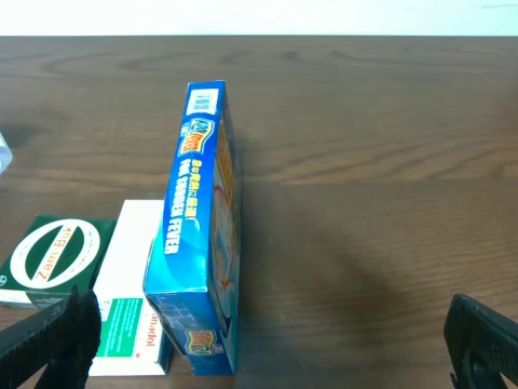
(1) Measured from the gripper's fingertips, which is closer: the blue box at (192, 275) or the small green Zam-Buk box at (53, 264)?
Solution: the blue box
(2) Is the barcode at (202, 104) positioned on the right or on the left of the small green Zam-Buk box at (53, 264), as seen in the image?
Solution: right
(3) Is the blue box at (192, 275) located up or down from the barcode, as seen in the picture?
Solution: down
(4) Does 70 millimeters of forward motion overshoot the barcode, in terms of where the gripper's fingertips end up?
Solution: no
